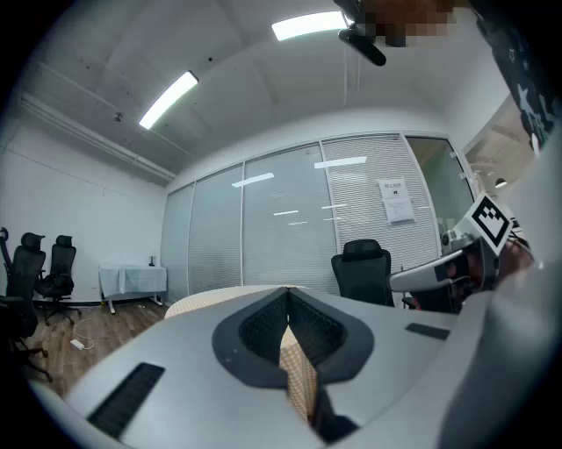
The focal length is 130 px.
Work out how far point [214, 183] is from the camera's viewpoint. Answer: 192.3 cm
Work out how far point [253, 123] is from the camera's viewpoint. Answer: 193.6 cm
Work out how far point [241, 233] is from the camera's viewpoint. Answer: 158.3 cm
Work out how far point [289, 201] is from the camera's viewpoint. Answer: 147.7 cm
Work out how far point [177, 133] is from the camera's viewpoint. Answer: 204.6 cm
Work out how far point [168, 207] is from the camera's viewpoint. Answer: 229.9 cm
